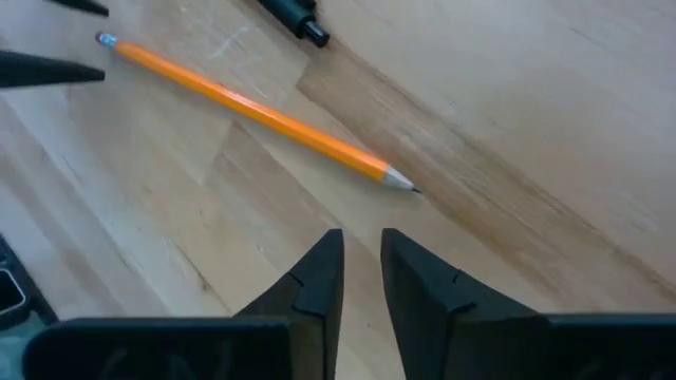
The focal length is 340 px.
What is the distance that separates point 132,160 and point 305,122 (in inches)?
4.90

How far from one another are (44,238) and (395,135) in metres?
0.314

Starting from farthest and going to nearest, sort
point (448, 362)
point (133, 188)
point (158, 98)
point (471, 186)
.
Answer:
1. point (133, 188)
2. point (158, 98)
3. point (471, 186)
4. point (448, 362)

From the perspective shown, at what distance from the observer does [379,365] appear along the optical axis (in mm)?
145

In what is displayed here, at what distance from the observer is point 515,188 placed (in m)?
0.106

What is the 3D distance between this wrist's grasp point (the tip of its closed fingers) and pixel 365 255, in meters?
0.029

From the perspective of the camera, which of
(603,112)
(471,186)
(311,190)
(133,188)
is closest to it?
(603,112)

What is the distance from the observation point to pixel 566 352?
36 mm

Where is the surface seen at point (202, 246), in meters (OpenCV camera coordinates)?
(-0.072, 0.031, 0.185)

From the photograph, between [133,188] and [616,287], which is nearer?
[616,287]

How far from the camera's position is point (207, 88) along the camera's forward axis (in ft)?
0.510

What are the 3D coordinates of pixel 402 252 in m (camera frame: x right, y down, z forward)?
(0.017, 0.016, 0.086)

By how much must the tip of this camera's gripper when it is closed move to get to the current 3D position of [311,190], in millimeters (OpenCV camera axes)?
(-21, -18, 34)

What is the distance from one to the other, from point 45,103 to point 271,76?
199 mm

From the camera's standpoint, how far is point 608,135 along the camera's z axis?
0.303 feet

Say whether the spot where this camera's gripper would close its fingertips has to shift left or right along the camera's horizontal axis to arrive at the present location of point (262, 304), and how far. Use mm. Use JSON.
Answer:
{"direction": "left", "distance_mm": 24}

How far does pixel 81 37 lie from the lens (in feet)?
0.654

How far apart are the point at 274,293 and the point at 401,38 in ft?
0.298

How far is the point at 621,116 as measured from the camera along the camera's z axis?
0.090 meters

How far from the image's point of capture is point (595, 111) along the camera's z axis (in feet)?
0.304

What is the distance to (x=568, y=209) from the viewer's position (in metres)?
0.100

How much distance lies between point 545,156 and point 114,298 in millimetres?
279

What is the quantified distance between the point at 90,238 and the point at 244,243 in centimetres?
15.2

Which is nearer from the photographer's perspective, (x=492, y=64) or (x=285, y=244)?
(x=492, y=64)

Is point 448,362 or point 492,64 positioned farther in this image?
point 492,64

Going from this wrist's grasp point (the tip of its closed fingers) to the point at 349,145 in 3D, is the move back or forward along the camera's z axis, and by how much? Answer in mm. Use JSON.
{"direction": "forward", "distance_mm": 21}

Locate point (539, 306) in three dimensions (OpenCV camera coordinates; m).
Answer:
(0.065, 0.038, 0.110)
